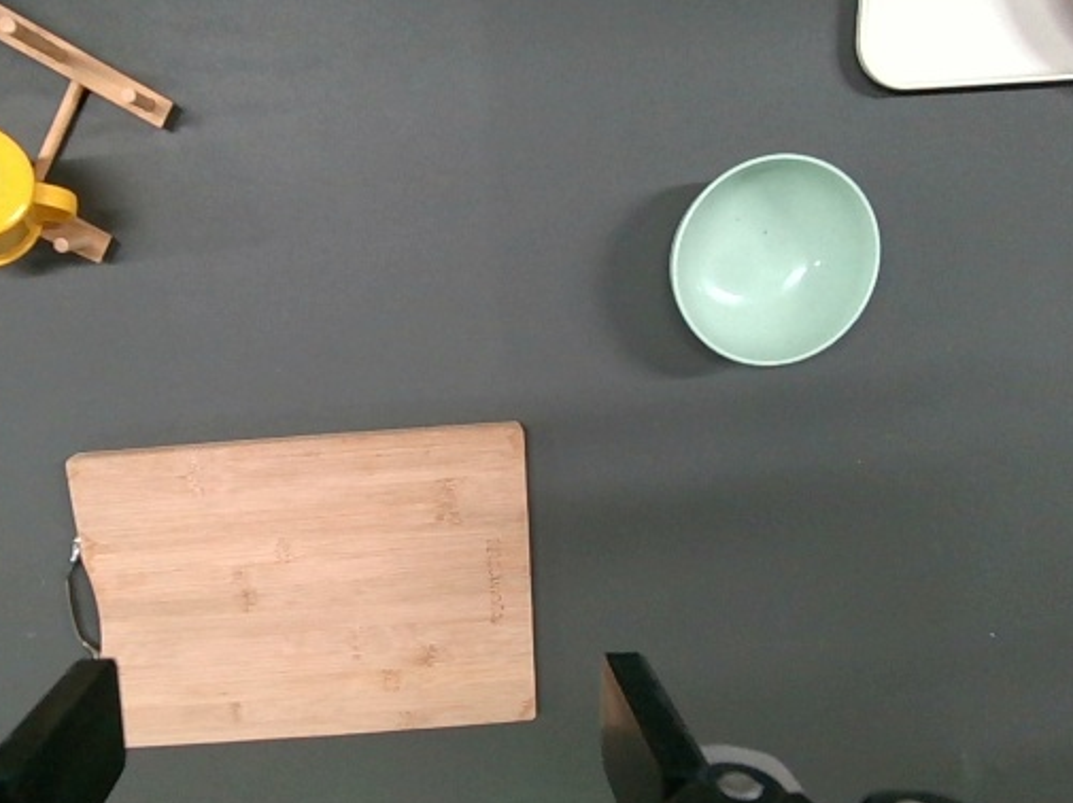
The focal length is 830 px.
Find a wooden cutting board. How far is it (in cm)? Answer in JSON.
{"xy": [321, 585], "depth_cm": 61.2}
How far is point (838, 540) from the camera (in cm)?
62.3
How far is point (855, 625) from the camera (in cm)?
63.8
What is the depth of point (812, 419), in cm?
60.2
